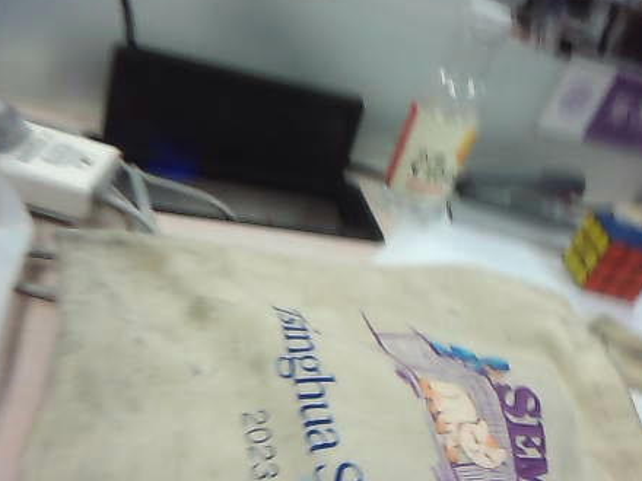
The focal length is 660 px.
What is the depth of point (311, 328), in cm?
39.2
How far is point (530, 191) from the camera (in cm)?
70.1
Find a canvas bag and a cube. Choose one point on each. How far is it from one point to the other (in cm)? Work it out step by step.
Canvas bag: at (463, 456), depth ≈ 34.4 cm
Cube: at (612, 258), depth ≈ 59.6 cm
Offset in the image plane ≈ 21.3 cm
Depth offset = 59.6 - 34.4 = 25.2 cm
Straight-line distance = sqrt(offset in the image plane^2 + depth offset^2) = sqrt(21.3^2 + 25.2^2) = 33.0 cm
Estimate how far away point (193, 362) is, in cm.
35.6
